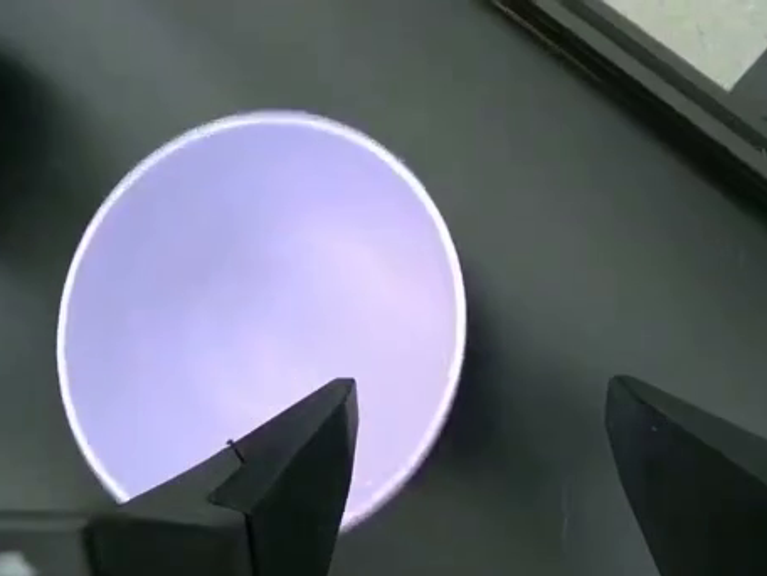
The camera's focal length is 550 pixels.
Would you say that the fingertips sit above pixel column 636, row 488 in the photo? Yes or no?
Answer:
Yes.
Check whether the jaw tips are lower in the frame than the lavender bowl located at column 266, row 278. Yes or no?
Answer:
Yes.
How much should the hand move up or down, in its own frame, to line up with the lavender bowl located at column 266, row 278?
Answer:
2.3 centimeters down.
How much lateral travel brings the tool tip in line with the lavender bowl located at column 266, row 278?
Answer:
8.7 centimeters to the left.
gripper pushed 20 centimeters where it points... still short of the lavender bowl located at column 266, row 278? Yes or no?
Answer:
No.
